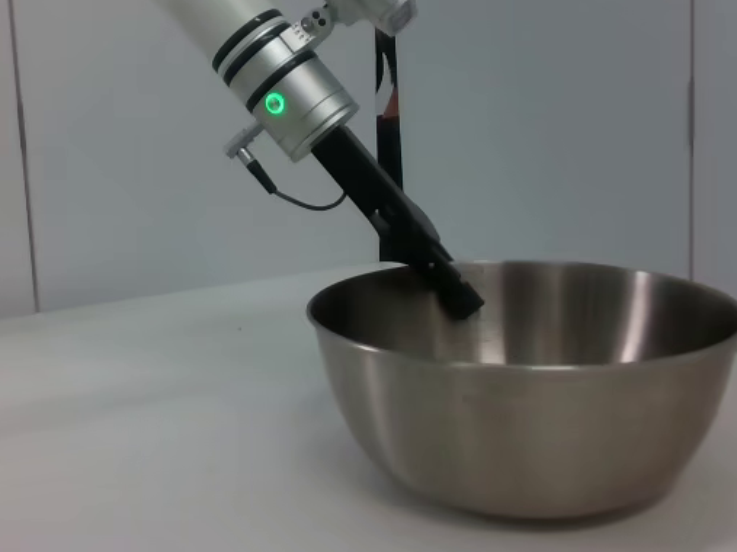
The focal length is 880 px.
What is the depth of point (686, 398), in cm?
38.8
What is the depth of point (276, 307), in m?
0.875
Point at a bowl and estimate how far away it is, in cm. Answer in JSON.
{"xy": [566, 403], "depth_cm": 37.6}
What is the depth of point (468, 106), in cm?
91.8
